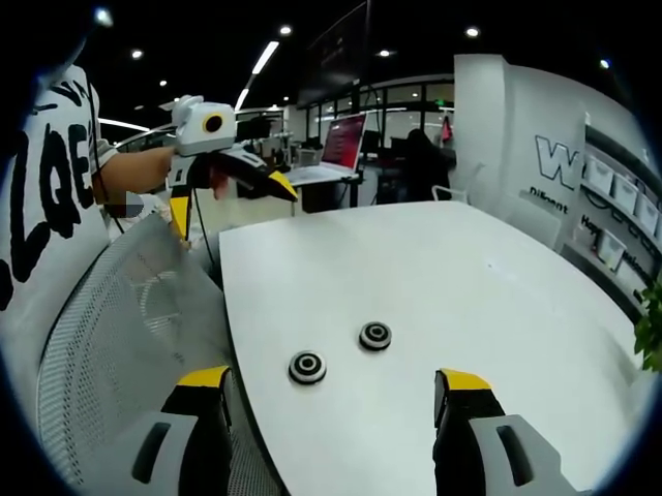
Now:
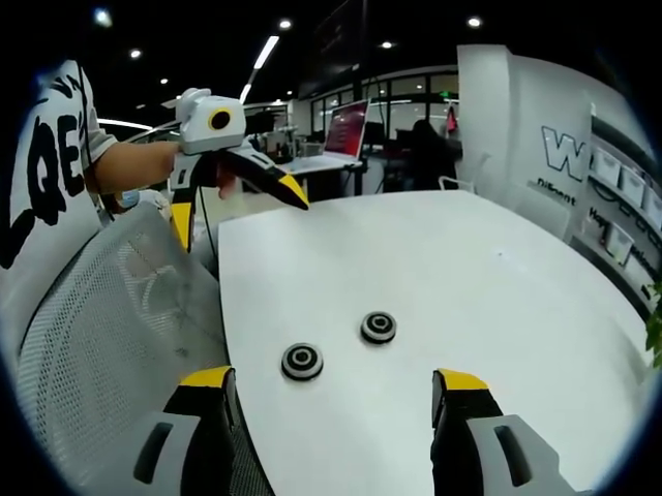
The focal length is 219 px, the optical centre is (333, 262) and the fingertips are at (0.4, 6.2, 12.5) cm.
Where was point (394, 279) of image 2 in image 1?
[389, 290]
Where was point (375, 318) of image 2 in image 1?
[373, 328]
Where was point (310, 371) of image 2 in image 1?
[315, 376]
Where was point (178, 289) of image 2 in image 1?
[179, 294]
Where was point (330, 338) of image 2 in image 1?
[330, 345]
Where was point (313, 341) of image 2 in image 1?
[317, 348]
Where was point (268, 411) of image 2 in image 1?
[278, 413]
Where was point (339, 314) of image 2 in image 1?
[337, 321]
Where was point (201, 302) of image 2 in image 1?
[202, 307]
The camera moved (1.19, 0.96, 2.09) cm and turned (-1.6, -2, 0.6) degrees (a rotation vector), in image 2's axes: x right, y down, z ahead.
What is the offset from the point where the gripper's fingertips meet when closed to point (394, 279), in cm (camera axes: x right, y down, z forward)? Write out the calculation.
Match in image 1: (389, 290)
Lens distortion: small
Corrected for the turn = (389, 290) rotated by (1.6, 2, -0.6) degrees = (397, 283)
Shift in y = 283 − 279 = 4 px, too small to triangulate
Depth by eye ≈ 34.5 cm
Right of the camera ≈ 9.9 cm
Down from the camera ≈ 2.7 cm
Offset = (right, down, depth) − fingertips = (9.9, 2.7, 34.5) − (0.4, 6.2, 12.5) = (9.5, -3.5, 22.0) cm
Between the fingers? no
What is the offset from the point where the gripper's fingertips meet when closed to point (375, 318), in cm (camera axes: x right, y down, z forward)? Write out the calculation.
Match in image 1: (373, 328)
Lens distortion: small
Corrected for the turn = (373, 328) rotated by (1.6, 2, -0.6) degrees = (381, 321)
Shift in x = 381 − 375 = 6 px, too small to triangulate
Depth by eye ≈ 25.0 cm
Right of the camera ≈ 5.0 cm
Down from the camera ≈ 6.6 cm
Offset = (right, down, depth) − fingertips = (5.0, 6.6, 25.0) − (0.4, 6.2, 12.5) = (4.6, 0.4, 12.5) cm
Between the fingers? no
